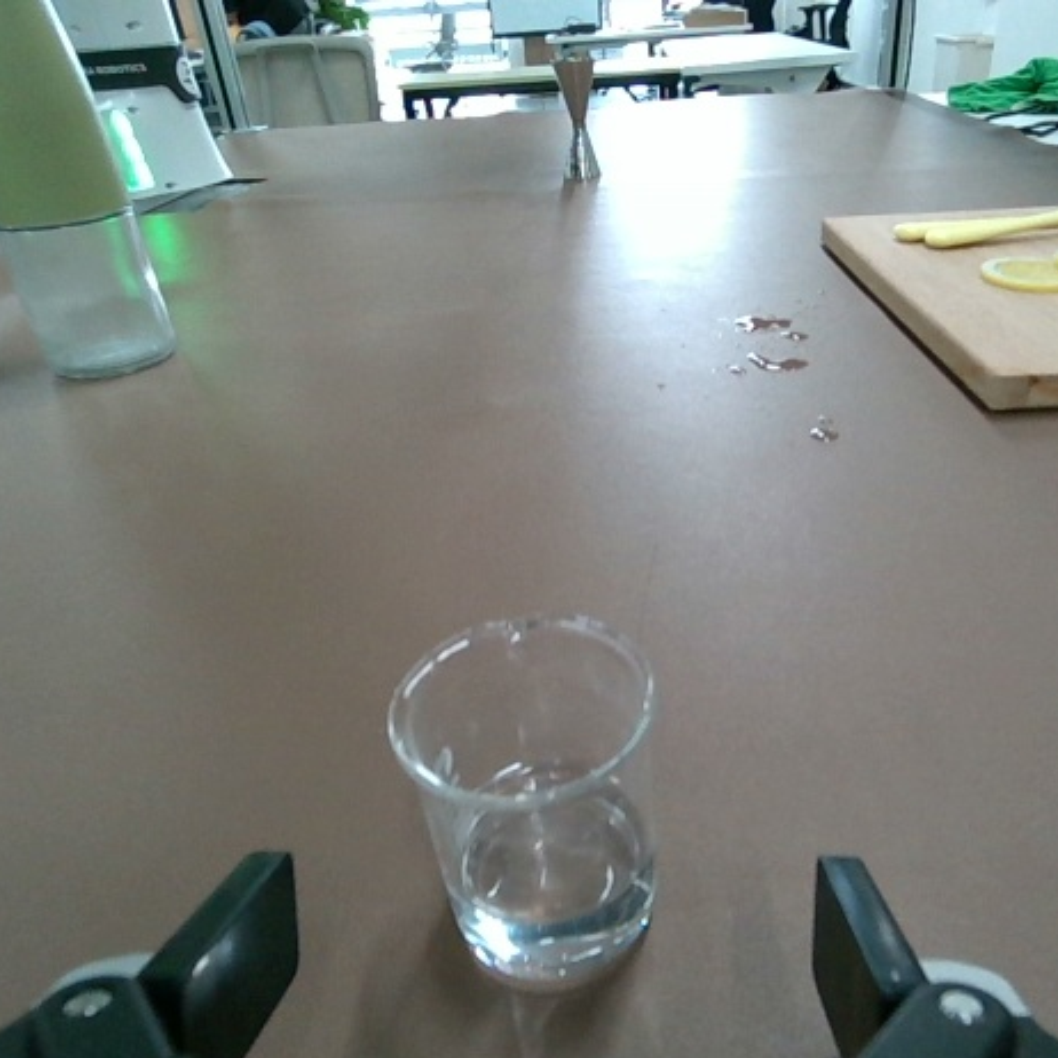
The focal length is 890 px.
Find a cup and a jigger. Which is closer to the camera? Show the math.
Cup: pixel (520, 722), depth ≈ 21.6 cm
Jigger: pixel (573, 67), depth ≈ 92.1 cm
Comparison: 21.6 < 92.1
Closer: cup
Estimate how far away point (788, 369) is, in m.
0.453
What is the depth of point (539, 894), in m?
0.177
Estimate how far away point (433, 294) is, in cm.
60.6
